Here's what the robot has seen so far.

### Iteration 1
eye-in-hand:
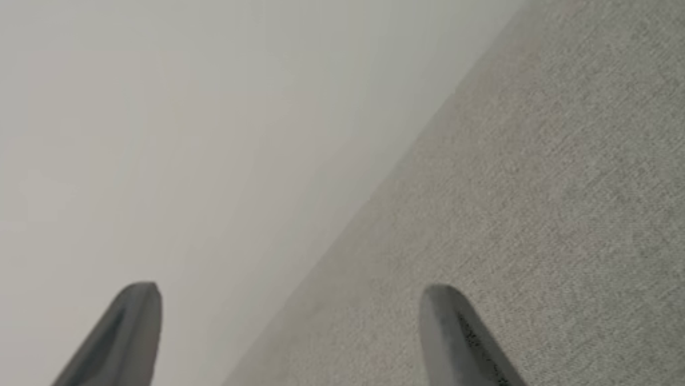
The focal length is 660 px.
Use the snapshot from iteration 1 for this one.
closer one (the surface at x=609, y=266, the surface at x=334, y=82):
the surface at x=609, y=266

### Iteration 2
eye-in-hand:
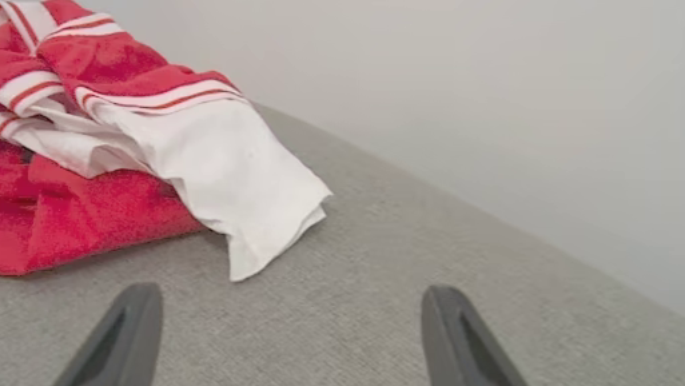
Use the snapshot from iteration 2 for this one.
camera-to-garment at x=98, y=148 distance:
318 millimeters
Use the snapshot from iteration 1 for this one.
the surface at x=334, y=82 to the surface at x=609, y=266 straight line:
404 millimeters
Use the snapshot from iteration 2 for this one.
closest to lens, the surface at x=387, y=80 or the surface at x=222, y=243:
the surface at x=222, y=243
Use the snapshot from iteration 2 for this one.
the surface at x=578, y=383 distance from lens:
289 millimeters
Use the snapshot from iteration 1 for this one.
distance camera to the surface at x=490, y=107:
316 millimeters
